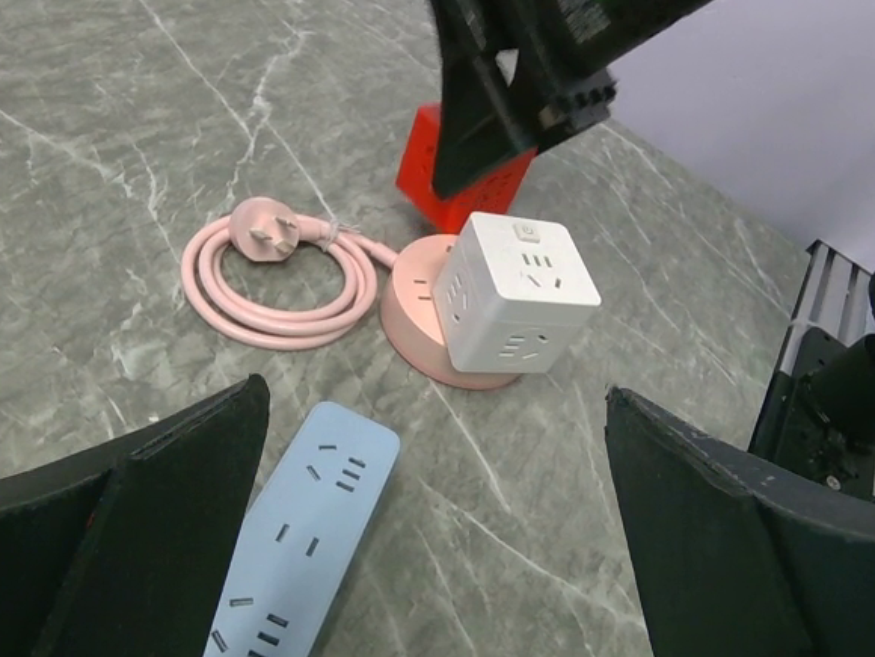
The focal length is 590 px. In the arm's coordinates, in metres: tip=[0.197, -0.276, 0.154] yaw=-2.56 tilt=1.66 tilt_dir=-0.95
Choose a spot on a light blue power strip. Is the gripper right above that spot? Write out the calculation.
Light blue power strip: at (303, 526)
Spot straight below the gripper: (343, 570)
Gap right in the picture: about -0.019 m
Gap up in the picture: about 0.013 m
Picture right, in the arm's axes = (cos(yaw), sin(yaw)) = (cos(-2.56), sin(-2.56)) = (-0.836, -0.549)
Picture up, in the arm's axes = (-sin(yaw), cos(yaw)) = (0.549, -0.836)
Move = gap right * picture right + gap up * picture up = -0.019 * (-0.836, -0.549) + 0.013 * (0.549, -0.836) = (0.023, 0.000) m
Target = tip + move = (0.197, -0.276) + (0.023, 0.000) = (0.220, -0.276) m
Length of the move = sqrt(0.023^2 + 0.000^2) = 0.023 m
Lined up (within 0.02 m)? 0.023 >= 0.02, so no
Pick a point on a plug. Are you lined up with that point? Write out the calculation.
Plug: at (515, 293)
Spot straight below the gripper: (343, 570)
Gap right in the picture: about 0.048 m
Gap up in the picture: about 0.108 m
Picture right, in the arm's axes = (cos(yaw), sin(yaw)) = (cos(-2.56), sin(-2.56)) = (-0.836, -0.549)
Picture up, in the arm's axes = (-sin(yaw), cos(yaw)) = (0.549, -0.836)
Move = gap right * picture right + gap up * picture up = 0.048 * (-0.836, -0.549) + 0.108 * (0.549, -0.836) = (0.019, -0.117) m
Target = tip + move = (0.197, -0.276) + (0.019, -0.117) = (0.216, -0.393) m
Length of the move = sqrt(0.019^2 + (-0.117)^2) = 0.119 m
Lined up (within 0.02 m)? 0.119 >= 0.02, so no
